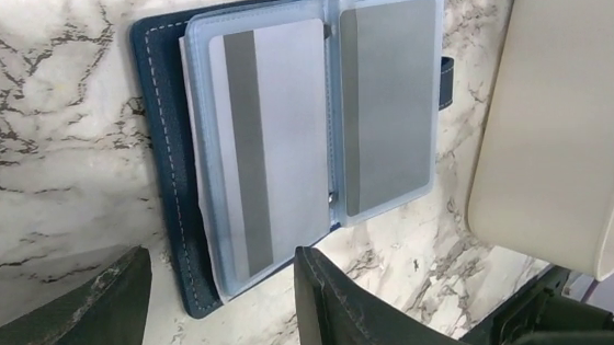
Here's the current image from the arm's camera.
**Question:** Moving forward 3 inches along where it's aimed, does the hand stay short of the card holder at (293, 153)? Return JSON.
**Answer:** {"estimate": false}

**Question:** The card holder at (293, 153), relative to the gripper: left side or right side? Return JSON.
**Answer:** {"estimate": "right"}

